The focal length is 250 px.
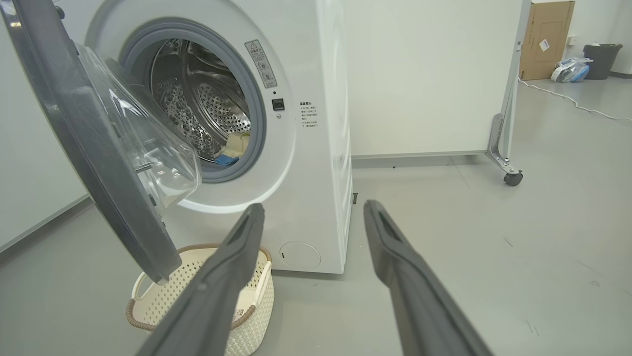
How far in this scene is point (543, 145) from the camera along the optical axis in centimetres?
122.9

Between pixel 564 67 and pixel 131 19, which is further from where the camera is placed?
pixel 564 67

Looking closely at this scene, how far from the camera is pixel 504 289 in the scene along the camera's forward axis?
0.598m

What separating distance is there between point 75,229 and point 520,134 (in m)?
2.281

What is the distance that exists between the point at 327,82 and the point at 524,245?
0.726m

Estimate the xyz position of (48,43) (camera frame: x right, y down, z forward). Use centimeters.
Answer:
(-23.3, -11.7, 20.3)

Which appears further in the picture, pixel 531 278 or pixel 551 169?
pixel 551 169

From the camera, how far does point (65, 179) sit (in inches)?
46.15

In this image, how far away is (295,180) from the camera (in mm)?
535

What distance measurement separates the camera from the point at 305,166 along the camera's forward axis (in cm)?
51.2

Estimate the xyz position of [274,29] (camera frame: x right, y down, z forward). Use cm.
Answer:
(-6.7, -23.5, 39.5)

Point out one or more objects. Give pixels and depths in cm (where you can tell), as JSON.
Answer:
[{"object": "white washing machine", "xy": [316, 162], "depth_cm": 50.2}, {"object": "bin", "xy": [601, 58]}, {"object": "cardboard box", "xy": [546, 38], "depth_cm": 216.7}, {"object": "cream basket", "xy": [152, 305], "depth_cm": 56.7}]

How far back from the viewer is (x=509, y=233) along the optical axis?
75.8 centimetres

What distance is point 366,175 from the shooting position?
118.0 cm

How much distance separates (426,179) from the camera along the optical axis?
1.087m

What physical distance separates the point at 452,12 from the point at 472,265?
84.7 cm

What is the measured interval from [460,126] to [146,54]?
3.687 ft
